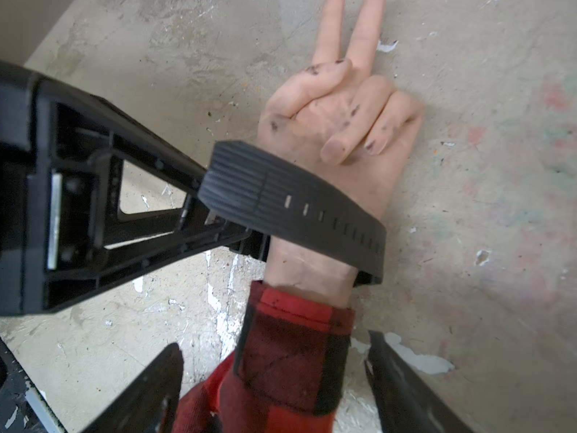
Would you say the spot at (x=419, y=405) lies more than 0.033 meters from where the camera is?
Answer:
Yes.
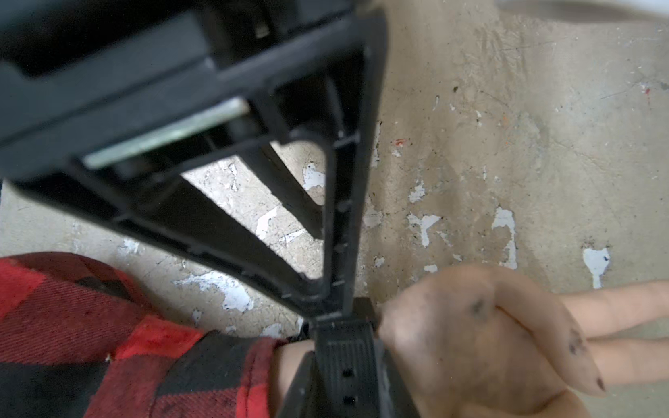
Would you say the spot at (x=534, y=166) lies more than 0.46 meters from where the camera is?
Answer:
No.
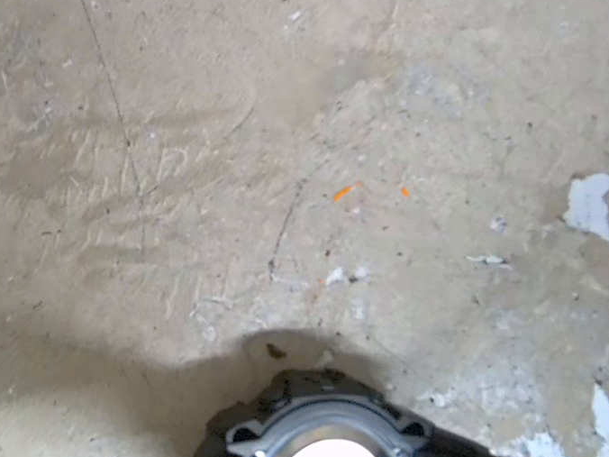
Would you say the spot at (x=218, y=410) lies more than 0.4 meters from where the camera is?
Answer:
No.
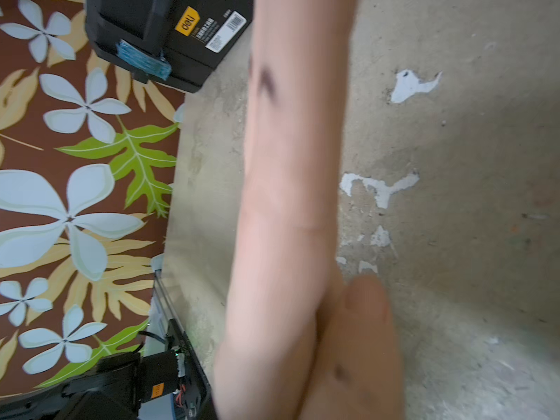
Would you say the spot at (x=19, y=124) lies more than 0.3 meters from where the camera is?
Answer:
Yes.
